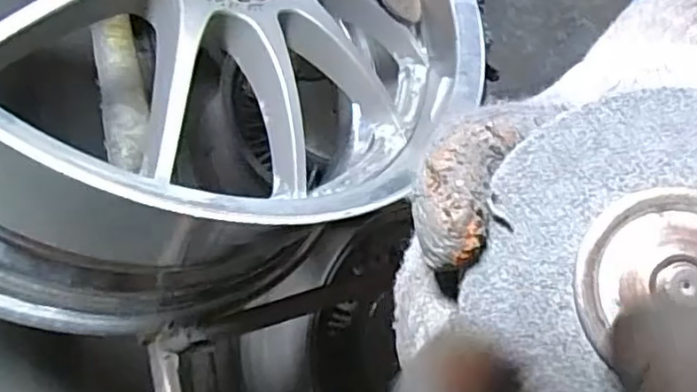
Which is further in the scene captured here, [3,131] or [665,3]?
[3,131]

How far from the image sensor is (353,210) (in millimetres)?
403

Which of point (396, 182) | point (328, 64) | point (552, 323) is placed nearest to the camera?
point (552, 323)

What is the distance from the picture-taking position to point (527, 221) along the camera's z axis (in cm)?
16.4

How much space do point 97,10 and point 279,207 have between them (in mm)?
168

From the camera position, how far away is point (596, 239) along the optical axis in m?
0.158

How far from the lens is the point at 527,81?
1272 millimetres

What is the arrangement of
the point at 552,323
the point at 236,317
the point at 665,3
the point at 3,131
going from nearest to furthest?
the point at 552,323
the point at 665,3
the point at 3,131
the point at 236,317

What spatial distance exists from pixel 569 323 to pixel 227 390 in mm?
1089

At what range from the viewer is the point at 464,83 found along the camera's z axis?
20.89 inches

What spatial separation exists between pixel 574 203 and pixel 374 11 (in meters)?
0.403

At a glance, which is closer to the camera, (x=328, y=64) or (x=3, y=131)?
(x=3, y=131)

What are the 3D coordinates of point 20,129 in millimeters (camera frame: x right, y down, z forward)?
(-156, -33, 324)

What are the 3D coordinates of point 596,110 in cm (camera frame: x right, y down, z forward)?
(6.6, -2.3, 16.5)

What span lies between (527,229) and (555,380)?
0.037 meters

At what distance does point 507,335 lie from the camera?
160 mm

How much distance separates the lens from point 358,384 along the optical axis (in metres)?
0.864

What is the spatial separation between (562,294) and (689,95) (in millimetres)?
62

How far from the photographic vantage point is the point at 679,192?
0.156 m

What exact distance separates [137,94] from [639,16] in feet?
1.590

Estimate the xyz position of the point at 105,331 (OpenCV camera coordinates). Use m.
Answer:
(-0.185, 0.103, 0.524)

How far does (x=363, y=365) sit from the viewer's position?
0.864 meters
